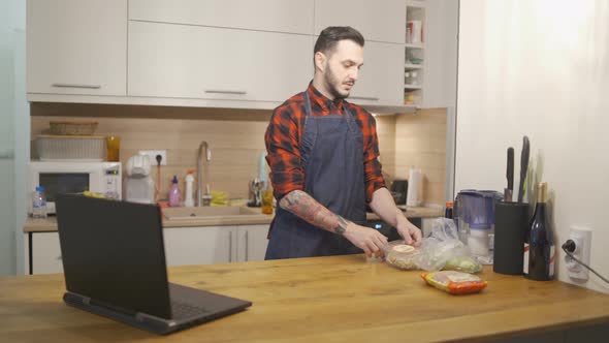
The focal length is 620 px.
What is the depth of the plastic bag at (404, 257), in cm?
177.6
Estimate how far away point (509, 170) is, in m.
1.79
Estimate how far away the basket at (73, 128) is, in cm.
321.7
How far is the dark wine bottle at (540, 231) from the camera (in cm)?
169.5
